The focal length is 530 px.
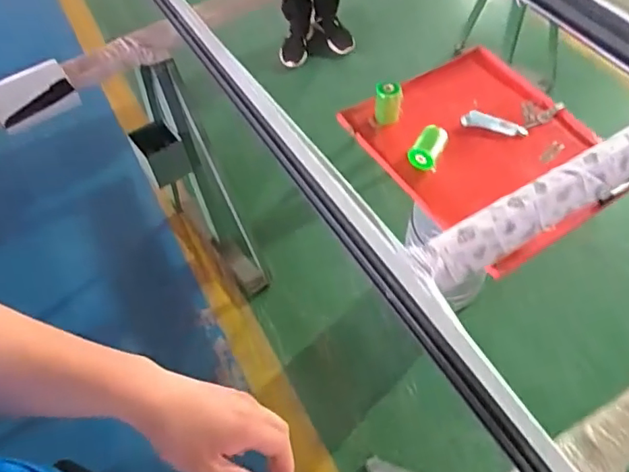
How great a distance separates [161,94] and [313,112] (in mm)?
1447

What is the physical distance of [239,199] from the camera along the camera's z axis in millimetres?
2183

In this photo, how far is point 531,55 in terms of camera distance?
2.50 metres

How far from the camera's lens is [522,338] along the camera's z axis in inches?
64.25

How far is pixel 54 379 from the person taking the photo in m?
0.44

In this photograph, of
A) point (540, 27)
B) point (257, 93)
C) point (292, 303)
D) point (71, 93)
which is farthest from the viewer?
point (540, 27)

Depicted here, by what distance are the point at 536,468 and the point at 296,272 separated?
1592mm

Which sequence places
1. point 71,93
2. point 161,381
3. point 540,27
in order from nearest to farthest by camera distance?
point 161,381
point 71,93
point 540,27

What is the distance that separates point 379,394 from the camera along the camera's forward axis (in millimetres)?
1629

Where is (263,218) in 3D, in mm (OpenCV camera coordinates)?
(-203, -70, 2172)

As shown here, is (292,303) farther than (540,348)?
Yes

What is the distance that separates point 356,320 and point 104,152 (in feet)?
5.58

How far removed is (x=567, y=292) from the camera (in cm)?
162.9

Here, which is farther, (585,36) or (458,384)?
(585,36)

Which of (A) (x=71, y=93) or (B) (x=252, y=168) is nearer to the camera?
(A) (x=71, y=93)

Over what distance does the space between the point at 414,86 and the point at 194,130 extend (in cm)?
62.6

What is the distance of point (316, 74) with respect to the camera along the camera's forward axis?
2797mm

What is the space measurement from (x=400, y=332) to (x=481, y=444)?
39.7 cm

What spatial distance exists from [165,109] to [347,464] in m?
1.17

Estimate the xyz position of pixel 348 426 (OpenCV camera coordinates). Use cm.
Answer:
(10.5, 57.7, 160.6)

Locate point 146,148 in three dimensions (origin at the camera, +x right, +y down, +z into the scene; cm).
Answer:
(-44.8, -23.6, 145.9)

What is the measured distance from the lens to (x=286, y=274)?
2141 millimetres

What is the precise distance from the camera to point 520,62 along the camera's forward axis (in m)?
2.56
